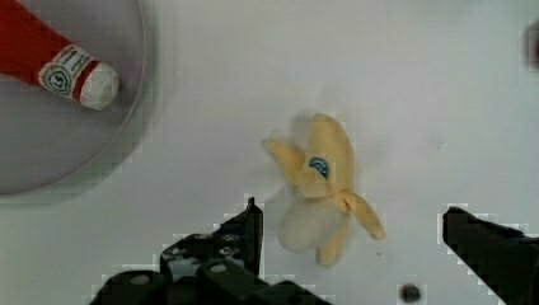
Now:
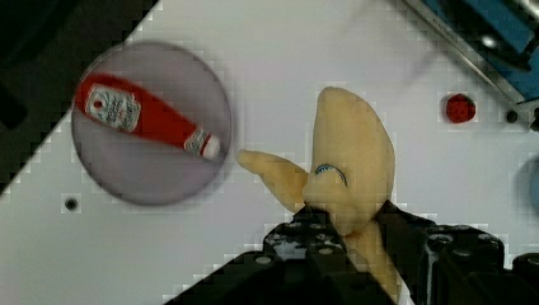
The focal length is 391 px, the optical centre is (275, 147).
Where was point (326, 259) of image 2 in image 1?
on the gripper
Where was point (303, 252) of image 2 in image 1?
on the gripper
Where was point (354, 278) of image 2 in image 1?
on the gripper
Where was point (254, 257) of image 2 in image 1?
on the gripper
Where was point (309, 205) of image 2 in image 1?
on the gripper
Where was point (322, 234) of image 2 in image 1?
on the gripper
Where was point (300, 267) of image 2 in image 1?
on the gripper
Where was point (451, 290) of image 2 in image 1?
on the gripper
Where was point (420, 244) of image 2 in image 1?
on the gripper
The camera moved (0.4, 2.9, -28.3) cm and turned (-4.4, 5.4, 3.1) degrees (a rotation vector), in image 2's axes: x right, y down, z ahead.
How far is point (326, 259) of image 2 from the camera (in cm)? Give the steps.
Same point in image 1: it moves with the camera, so can't triangulate
Depth ≈ 10.8 cm
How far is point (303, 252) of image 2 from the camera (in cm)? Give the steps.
Same point in image 1: it moves with the camera, so can't triangulate
Depth ≈ 11.5 cm
